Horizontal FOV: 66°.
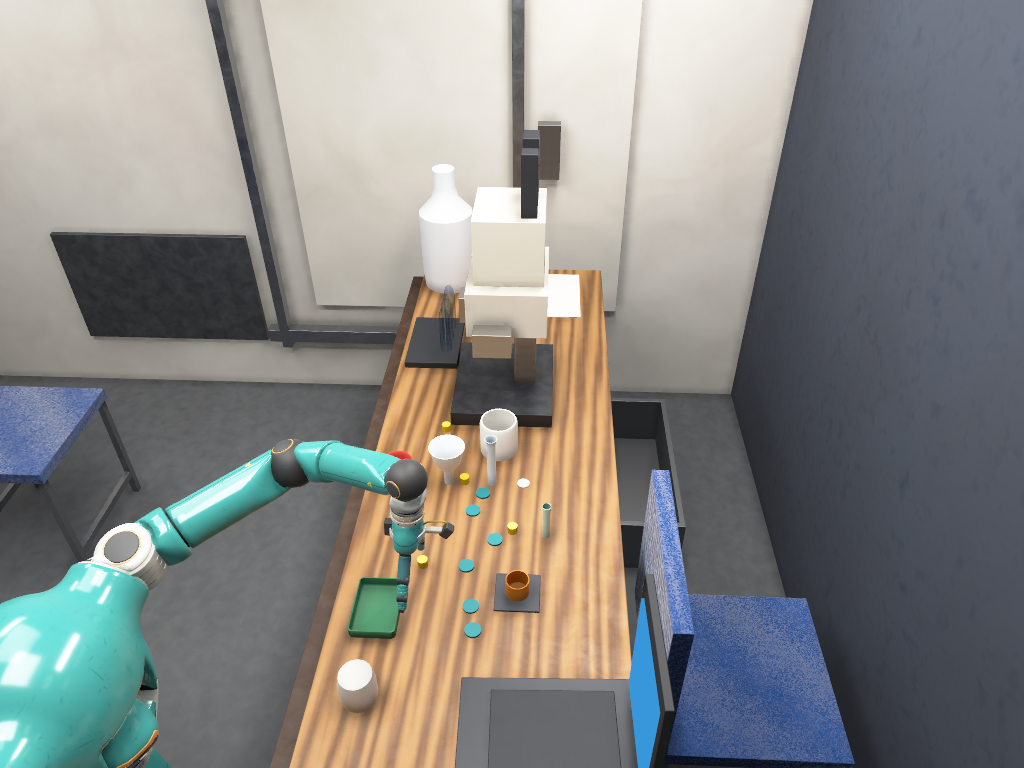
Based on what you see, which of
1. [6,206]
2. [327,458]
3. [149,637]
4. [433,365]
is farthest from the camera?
[6,206]

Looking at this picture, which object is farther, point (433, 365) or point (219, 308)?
point (219, 308)

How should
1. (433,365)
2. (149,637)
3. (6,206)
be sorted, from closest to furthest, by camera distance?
(433,365), (149,637), (6,206)

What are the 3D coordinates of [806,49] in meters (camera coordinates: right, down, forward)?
(0.970, -1.102, 2.597)

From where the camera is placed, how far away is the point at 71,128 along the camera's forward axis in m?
2.929

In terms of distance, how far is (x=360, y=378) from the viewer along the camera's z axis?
11.771 ft

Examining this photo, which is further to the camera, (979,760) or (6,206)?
(6,206)

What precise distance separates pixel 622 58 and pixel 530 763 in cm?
218.2

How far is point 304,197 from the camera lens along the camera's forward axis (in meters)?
3.012

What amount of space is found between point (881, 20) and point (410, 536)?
5.739 ft

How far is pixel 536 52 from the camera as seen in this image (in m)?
2.645

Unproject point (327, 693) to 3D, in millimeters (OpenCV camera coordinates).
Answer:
(-364, 611, 1555)

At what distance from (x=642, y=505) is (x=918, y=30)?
178.5 cm

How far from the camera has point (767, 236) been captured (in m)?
3.006

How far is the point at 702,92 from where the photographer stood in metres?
2.735

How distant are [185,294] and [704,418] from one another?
227.6 cm

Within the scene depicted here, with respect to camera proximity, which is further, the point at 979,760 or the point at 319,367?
the point at 319,367

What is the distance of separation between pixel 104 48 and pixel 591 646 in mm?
2584

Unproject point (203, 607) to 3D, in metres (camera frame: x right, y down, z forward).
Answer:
(-1.038, 0.752, 2.652)

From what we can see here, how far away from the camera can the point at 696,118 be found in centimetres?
279.1

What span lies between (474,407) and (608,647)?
790 millimetres

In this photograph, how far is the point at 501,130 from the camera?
2.814 m

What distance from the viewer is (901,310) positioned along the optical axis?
185.0 cm
